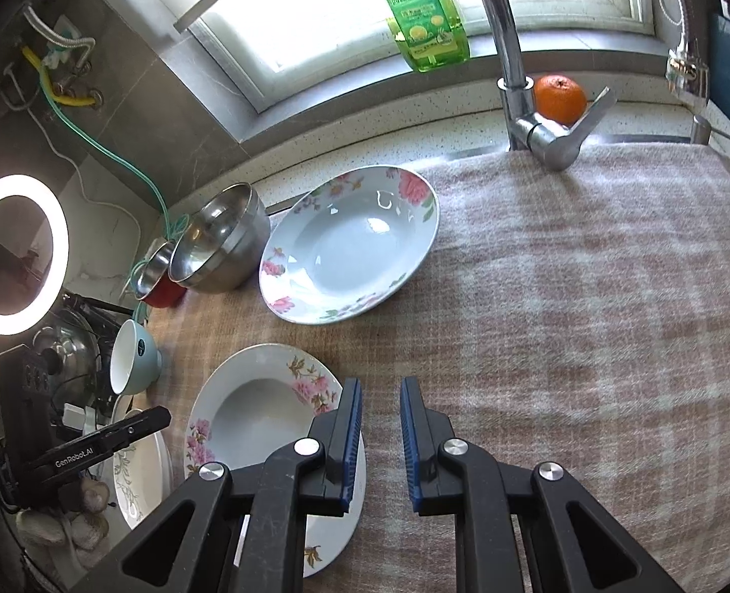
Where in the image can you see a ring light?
[12, 254]

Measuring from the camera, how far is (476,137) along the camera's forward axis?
1.155 feet

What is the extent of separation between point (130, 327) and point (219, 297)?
0.544 feet

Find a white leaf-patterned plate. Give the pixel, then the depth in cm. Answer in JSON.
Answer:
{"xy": [137, 476], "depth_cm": 30.9}

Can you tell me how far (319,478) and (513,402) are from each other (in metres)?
0.154

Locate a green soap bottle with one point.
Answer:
(420, 10)

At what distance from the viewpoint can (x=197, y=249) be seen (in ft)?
1.195

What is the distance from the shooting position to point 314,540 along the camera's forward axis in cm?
16.5

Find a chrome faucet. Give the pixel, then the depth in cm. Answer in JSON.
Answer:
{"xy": [519, 82], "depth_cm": 21.0}

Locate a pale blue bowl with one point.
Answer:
(132, 356)

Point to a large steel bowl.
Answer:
[221,243]

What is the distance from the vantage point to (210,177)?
0.560 m

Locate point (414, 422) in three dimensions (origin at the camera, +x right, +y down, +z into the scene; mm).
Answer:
(15, 38, 89)

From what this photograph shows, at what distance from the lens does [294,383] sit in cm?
23.2

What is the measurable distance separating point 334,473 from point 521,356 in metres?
0.163

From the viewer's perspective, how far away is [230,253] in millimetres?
293

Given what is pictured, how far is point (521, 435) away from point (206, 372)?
32.2cm

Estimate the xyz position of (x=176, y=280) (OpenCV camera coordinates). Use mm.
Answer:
(-216, -20, 310)

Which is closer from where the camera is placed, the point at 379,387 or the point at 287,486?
the point at 287,486

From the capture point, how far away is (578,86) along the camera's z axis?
0.824ft

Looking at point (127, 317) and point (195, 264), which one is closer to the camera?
point (195, 264)

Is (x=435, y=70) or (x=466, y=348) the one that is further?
(x=435, y=70)

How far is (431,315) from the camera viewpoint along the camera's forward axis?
0.232 m
